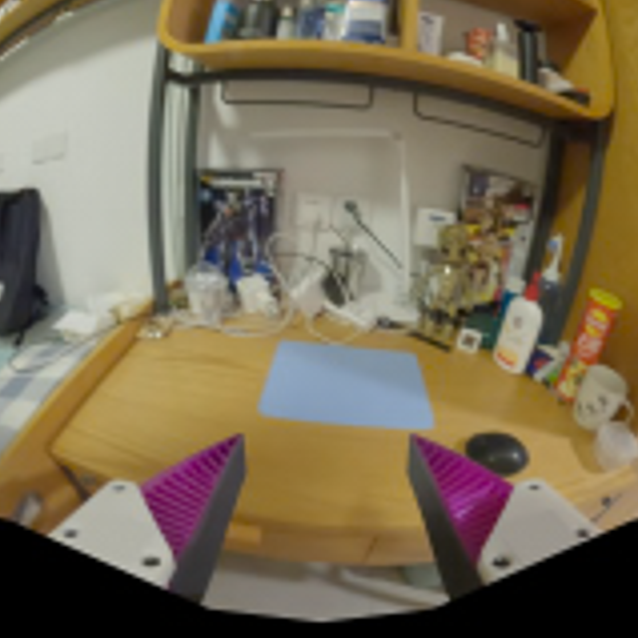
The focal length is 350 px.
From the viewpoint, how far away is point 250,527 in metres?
0.361

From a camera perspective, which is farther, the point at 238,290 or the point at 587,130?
the point at 238,290

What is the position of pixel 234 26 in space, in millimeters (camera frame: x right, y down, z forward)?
(-150, -510, 437)

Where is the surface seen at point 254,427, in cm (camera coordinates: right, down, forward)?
(-9.1, 15.4, 47.7)

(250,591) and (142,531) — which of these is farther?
(250,591)

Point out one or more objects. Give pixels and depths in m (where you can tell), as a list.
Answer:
- light blue mouse mat [347,383]: 0.581 m
- black bag [14,258]
- small dark mouse [495,459]: 0.400 m
- wooden desk [174,399]: 0.512 m

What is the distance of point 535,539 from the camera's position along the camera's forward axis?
0.213ft

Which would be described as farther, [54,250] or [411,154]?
[54,250]

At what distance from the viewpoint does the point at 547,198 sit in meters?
0.690

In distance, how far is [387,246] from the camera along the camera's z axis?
33.00 inches

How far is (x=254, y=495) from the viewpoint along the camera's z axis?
1.232ft

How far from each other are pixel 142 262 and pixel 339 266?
573 millimetres

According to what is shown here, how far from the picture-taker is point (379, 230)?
0.821 m

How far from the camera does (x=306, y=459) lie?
43.2 centimetres

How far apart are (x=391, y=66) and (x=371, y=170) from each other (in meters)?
0.298

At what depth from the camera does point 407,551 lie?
386 mm

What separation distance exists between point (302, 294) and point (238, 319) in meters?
0.152

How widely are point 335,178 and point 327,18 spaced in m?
0.388
